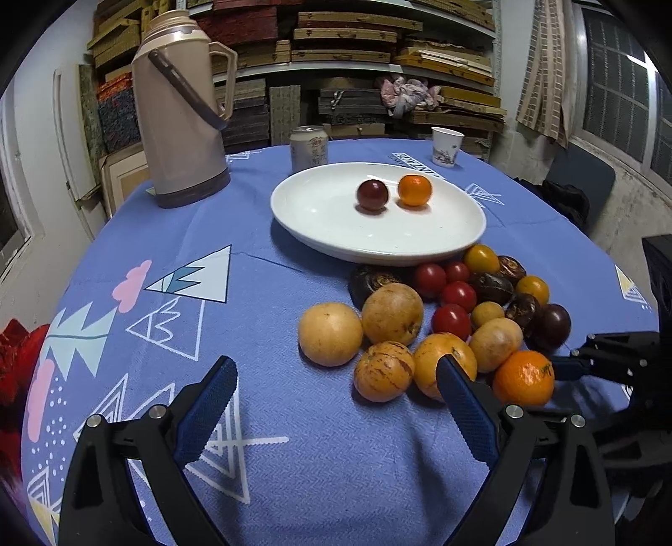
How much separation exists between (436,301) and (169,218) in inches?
15.88

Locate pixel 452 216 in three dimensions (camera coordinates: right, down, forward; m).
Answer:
(0.151, -0.091, 0.309)

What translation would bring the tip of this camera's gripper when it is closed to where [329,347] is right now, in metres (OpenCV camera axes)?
(-0.004, 0.004, 0.028)

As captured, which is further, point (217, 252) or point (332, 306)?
point (217, 252)

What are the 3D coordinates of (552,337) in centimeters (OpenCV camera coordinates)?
(17.2, 4.2, 15.1)

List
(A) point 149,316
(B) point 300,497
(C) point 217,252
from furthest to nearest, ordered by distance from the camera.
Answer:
(C) point 217,252 → (A) point 149,316 → (B) point 300,497

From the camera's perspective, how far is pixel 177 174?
0.347 metres

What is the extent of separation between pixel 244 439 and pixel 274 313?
10.5 centimetres

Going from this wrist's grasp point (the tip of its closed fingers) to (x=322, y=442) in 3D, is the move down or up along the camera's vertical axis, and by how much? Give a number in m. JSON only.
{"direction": "down", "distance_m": 0.058}

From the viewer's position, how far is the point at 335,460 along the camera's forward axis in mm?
124

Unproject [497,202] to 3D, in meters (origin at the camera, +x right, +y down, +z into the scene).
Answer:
(0.282, -0.146, 0.374)

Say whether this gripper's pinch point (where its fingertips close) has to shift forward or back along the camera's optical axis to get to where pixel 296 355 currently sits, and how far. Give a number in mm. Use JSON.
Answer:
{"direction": "forward", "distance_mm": 48}

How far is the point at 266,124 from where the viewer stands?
3.770 ft

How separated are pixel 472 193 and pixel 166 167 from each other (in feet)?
1.756

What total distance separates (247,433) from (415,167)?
52.6cm

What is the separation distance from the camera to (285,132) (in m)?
1.212

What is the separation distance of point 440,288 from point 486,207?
0.259 m

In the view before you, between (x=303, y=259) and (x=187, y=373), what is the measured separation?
15.3cm

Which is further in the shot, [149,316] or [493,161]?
[493,161]

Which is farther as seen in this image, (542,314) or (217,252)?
(217,252)

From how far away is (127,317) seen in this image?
19.8 centimetres

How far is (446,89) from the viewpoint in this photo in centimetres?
108.0

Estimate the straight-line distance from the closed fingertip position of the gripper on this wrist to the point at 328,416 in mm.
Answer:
48

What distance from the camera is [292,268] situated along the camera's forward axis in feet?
0.810

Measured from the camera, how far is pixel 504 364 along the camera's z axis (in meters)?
0.138

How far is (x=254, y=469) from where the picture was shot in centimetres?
11.8

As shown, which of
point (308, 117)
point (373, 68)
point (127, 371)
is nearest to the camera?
point (127, 371)
